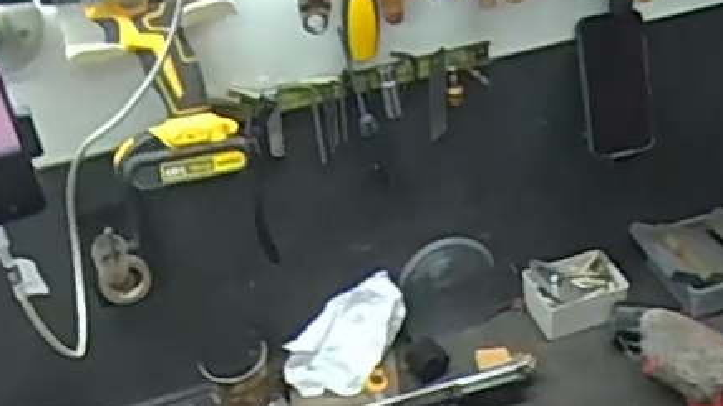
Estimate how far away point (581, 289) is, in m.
1.07
